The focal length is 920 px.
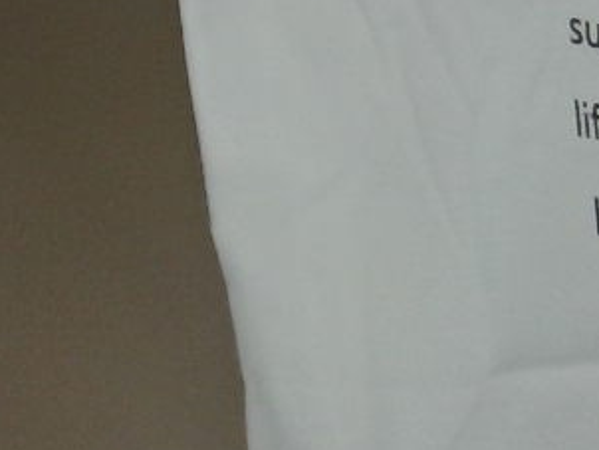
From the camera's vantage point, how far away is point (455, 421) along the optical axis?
0.20 metres

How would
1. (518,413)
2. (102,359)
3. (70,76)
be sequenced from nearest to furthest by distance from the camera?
(518,413)
(70,76)
(102,359)

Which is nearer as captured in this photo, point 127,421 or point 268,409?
point 268,409

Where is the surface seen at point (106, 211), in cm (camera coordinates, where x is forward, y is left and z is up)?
(30.1, 6.3, 0.5)

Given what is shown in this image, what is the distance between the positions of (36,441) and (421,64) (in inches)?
7.91

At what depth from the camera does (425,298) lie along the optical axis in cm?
19.6

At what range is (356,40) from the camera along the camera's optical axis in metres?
0.19

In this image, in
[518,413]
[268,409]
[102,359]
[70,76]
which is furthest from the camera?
[102,359]

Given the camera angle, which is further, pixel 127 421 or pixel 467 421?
pixel 127 421

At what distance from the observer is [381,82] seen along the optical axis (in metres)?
0.19

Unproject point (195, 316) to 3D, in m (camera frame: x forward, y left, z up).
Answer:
(0.324, 0.036, -0.032)

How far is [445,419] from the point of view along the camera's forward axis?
19.5 centimetres

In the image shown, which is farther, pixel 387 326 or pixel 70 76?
pixel 70 76

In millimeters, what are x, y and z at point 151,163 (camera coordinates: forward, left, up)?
(300, 48, 20)

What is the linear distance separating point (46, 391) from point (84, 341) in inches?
0.83

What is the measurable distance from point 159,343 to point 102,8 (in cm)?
11.7

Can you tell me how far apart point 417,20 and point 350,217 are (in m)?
0.04

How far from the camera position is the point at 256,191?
18.0 centimetres

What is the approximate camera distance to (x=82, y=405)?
32.1cm

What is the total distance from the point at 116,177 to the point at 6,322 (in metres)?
0.06

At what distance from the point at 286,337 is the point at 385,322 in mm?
23

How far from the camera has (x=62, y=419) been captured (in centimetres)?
32.0

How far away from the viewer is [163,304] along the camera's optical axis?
1.045 feet
